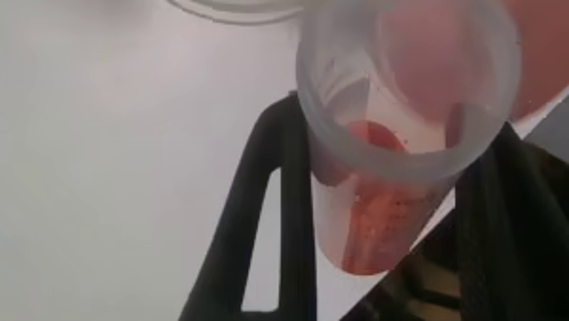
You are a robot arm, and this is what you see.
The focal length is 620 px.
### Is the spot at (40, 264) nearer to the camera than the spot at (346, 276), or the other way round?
Looks like the spot at (40, 264).

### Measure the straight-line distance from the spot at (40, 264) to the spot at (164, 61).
About 106 mm apart.

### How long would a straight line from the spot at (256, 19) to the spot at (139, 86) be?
Roughly 58 mm in a straight line.

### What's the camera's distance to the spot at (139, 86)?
About 262 mm.

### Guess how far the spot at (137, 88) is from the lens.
262 mm, roughly.

